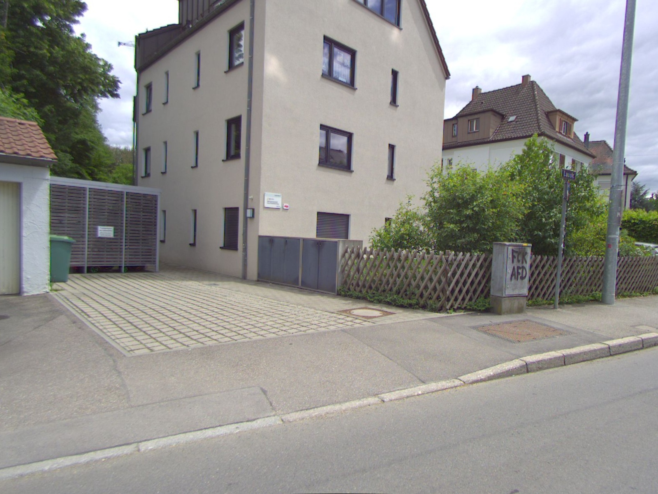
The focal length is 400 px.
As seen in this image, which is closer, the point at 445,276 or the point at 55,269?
the point at 445,276

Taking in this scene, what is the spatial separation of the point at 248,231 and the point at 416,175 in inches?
323

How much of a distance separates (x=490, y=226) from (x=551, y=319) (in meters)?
2.08

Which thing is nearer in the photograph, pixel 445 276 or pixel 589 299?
pixel 445 276

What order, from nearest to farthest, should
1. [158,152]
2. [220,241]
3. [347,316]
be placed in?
[347,316]
[220,241]
[158,152]

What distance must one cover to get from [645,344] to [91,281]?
37.5 feet

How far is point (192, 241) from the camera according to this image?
15450 millimetres

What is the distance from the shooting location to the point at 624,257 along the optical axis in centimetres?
1044

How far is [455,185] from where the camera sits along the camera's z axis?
8216 mm

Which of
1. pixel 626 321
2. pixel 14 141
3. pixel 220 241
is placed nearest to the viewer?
pixel 626 321

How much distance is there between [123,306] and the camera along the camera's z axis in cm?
730

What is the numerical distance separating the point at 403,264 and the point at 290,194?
5625mm

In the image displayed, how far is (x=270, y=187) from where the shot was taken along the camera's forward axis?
1220 cm

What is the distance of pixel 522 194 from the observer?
9.60m

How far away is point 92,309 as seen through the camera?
6807mm

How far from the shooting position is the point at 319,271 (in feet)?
32.3

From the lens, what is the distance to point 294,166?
12.8m

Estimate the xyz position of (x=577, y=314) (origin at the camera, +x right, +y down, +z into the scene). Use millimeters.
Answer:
(4859, 1266, 7741)

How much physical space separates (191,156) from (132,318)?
33.1ft

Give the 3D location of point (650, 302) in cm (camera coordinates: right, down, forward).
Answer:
(787, 130, 961)

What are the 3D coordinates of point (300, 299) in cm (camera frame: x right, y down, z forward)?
(-58, 105, 838)

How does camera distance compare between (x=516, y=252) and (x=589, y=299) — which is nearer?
(x=516, y=252)

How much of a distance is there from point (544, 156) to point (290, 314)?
731 centimetres
